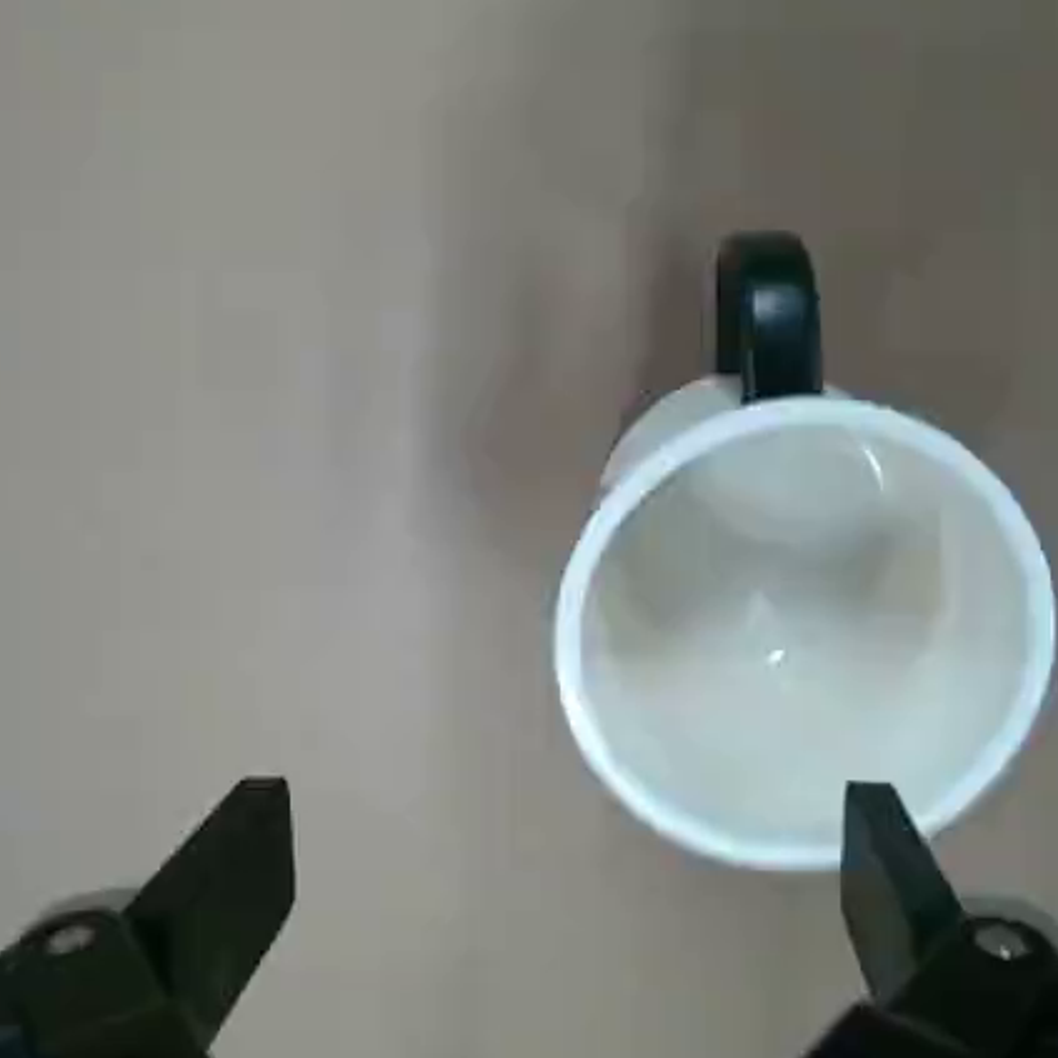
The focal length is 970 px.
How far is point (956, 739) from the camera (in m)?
0.19
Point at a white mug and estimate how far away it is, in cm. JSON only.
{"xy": [806, 594], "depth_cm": 25.5}
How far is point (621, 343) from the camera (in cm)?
25.5
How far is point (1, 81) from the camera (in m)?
0.24
